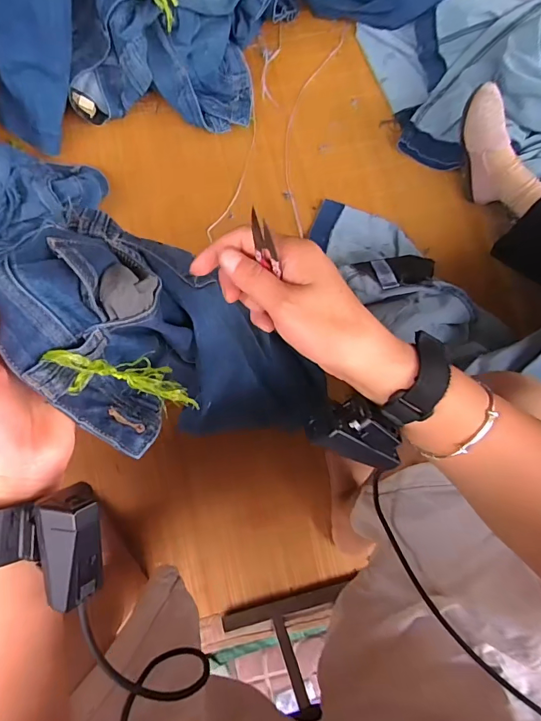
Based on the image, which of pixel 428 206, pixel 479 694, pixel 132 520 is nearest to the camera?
pixel 479 694

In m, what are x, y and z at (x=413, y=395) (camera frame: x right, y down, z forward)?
(0.087, 0.023, 0.274)

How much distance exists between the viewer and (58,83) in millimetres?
792

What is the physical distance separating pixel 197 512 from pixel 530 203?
2.894ft

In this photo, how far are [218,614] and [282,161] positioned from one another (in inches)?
37.34

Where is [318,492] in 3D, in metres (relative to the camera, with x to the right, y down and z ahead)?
(0.083, 0.256, 0.807)

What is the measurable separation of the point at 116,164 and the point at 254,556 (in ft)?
2.877

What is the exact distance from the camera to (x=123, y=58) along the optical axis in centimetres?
81.6

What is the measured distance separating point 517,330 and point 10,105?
47.58 inches

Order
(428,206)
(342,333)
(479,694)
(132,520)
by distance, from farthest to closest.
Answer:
(428,206) > (132,520) > (479,694) > (342,333)

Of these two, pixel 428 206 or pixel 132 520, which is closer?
pixel 132 520

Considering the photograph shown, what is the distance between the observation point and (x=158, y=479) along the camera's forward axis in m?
0.792

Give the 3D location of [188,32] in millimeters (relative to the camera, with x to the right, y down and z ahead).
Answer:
(-177, -674, 844)

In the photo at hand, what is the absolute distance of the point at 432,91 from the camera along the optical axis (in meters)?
0.961

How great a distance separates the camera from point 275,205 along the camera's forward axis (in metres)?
0.928

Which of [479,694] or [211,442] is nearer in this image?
[479,694]

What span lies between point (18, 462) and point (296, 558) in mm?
694

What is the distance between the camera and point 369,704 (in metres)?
0.426

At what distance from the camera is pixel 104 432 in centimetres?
27.2

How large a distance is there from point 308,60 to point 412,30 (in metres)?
0.235

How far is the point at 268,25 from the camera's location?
1.002 m

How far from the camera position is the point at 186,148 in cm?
90.0

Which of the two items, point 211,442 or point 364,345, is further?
point 211,442
